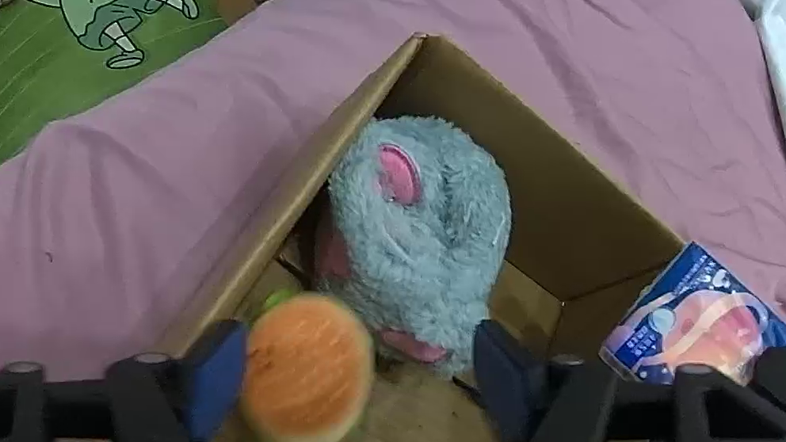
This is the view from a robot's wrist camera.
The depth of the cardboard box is 218 mm.
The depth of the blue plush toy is 211 mm.
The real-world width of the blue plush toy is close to 66 mm.
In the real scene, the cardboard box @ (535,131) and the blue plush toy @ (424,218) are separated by 55 mm, point to point.
